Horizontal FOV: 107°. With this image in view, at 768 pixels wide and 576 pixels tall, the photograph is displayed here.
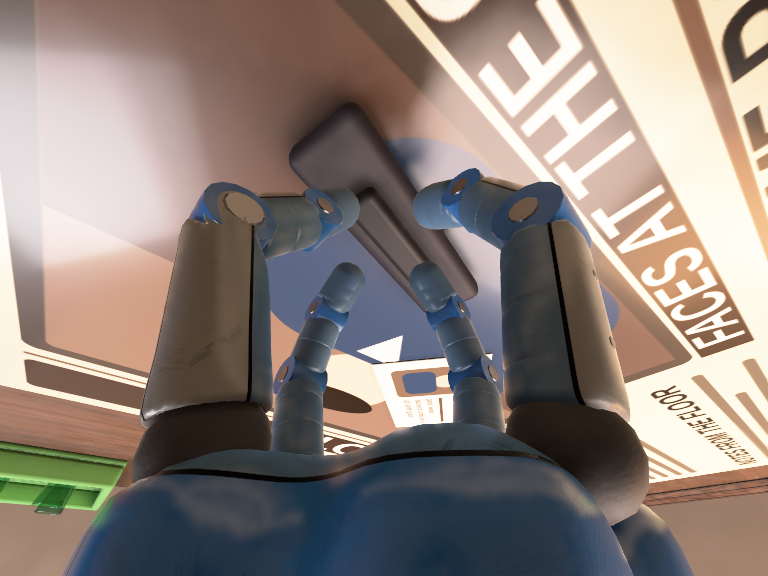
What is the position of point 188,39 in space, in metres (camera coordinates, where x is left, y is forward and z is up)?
(0.099, 0.146, 0.126)

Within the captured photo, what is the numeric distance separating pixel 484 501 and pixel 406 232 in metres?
0.175

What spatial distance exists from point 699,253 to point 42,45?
0.461 meters

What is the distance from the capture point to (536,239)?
0.203ft

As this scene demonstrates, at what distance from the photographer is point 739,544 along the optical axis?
1.549 meters

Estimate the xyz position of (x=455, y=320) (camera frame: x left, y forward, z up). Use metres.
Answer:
(-0.034, 0.135, -0.015)

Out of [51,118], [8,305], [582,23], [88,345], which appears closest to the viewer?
[582,23]

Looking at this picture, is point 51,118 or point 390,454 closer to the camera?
point 390,454

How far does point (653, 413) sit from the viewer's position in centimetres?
47.9

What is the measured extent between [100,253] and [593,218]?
40.0 centimetres

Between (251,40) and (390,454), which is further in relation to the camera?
(251,40)

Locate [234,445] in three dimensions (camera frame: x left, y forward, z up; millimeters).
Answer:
(22, 43, -24)

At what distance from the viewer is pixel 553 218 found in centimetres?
6.2

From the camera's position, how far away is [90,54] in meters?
0.150

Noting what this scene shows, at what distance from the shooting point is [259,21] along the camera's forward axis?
5.55 inches

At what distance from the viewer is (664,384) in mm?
407

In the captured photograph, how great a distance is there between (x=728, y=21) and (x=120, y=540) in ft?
0.901

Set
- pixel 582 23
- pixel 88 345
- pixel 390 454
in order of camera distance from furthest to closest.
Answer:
pixel 88 345
pixel 582 23
pixel 390 454

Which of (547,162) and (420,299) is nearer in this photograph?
(420,299)

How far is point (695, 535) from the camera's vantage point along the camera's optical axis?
1.672 m

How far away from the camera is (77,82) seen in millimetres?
158

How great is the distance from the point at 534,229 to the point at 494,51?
0.463 feet

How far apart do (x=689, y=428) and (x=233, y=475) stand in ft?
2.610
